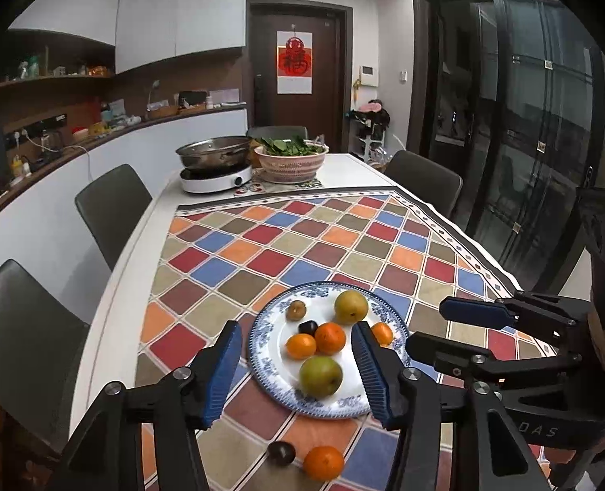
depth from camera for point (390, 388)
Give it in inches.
2.8 in
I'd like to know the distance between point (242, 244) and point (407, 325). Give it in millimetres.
355 mm
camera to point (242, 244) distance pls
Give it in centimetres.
51.0 cm
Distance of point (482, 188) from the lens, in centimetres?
123.4 cm
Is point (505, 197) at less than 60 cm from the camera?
no
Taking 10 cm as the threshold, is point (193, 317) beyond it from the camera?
yes
